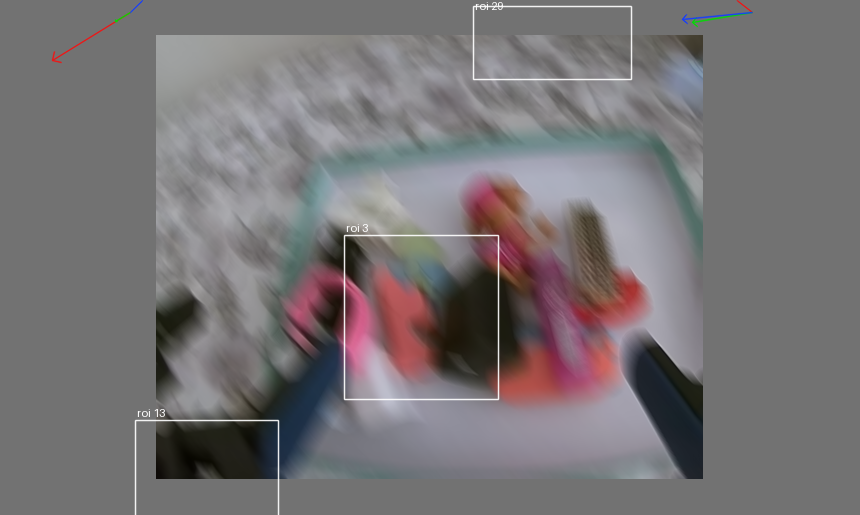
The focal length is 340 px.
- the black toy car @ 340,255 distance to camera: 0.232 meters
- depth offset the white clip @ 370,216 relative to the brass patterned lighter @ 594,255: 0.072 meters
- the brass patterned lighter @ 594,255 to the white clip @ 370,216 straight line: 0.162 meters
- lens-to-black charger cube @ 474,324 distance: 0.156 meters
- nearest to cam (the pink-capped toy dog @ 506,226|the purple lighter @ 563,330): The purple lighter
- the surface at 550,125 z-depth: 0.288 meters
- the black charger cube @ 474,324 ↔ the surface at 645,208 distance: 0.171 meters
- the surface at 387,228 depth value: 0.237 meters
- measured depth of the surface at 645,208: 0.220 meters
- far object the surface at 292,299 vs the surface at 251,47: The surface at 251,47
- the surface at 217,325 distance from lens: 0.270 meters
